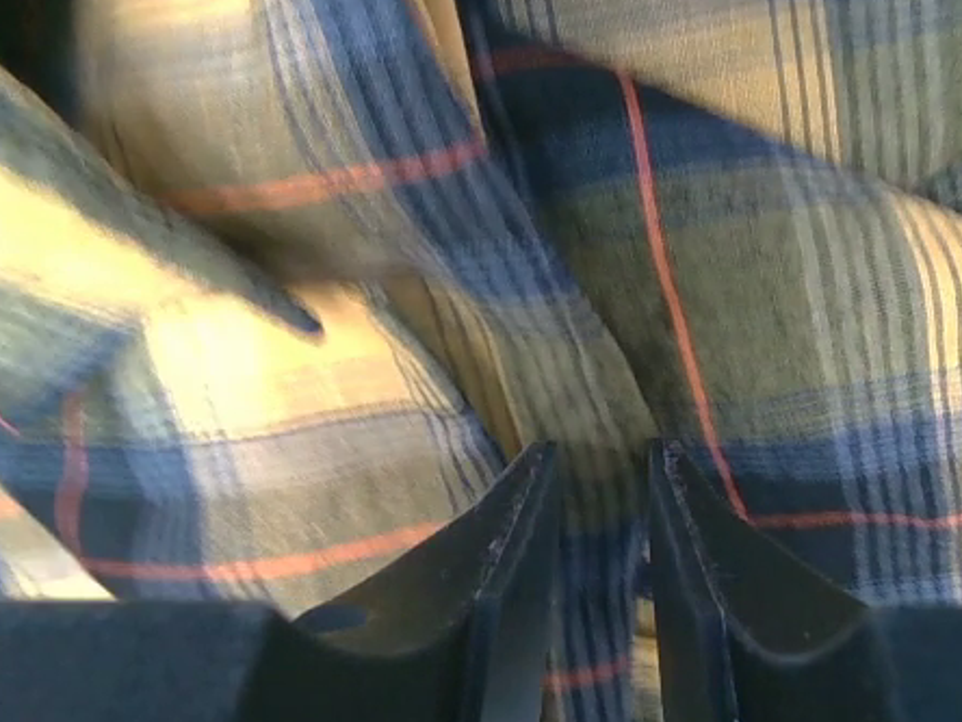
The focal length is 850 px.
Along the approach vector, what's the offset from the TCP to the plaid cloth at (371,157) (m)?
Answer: Roughly 0.035 meters ahead of the tips.
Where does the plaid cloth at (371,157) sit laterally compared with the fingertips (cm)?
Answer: It comes to 3.9 centimeters to the left.
